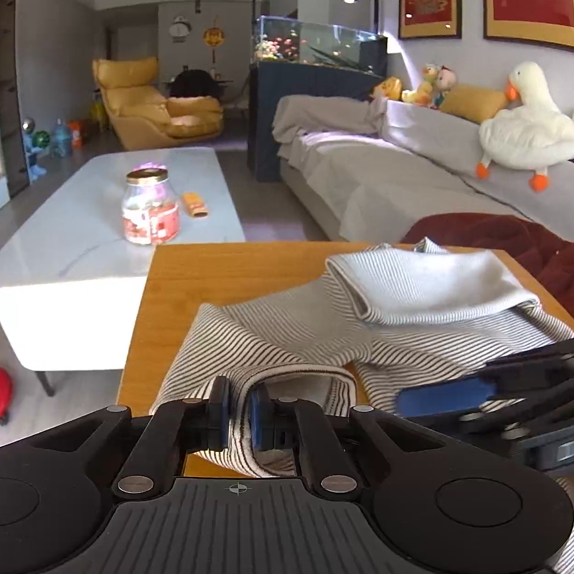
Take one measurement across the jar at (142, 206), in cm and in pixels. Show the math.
True size ≈ 11.2 cm
Endpoints: (122, 208), (177, 203)
Size in pixels = sqrt((177 - 122)^2 + (208 - 203)^2) = 55 px
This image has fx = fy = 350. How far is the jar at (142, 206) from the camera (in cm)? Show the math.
Depth = focal length * true size / size in pixels = 350 * 11.2 / 55 = 71.3 cm
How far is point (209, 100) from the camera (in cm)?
219.5
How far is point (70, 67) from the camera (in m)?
3.205
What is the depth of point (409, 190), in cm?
97.4
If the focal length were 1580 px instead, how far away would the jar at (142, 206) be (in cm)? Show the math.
Depth = focal length * true size / size in pixels = 1580 * 11.2 / 55 = 321.7 cm
